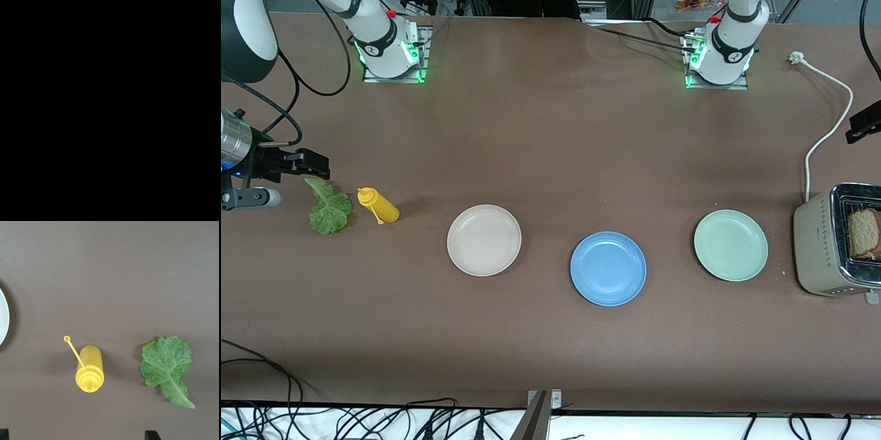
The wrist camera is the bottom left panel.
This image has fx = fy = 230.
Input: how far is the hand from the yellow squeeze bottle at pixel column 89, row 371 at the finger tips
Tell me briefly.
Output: Close to 0.214 metres.
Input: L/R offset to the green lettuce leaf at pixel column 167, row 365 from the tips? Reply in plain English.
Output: 0.173 metres right to line up with the green lettuce leaf at pixel column 167, row 365.
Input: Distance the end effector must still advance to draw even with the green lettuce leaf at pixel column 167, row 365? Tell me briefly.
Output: 0.336 metres or so.
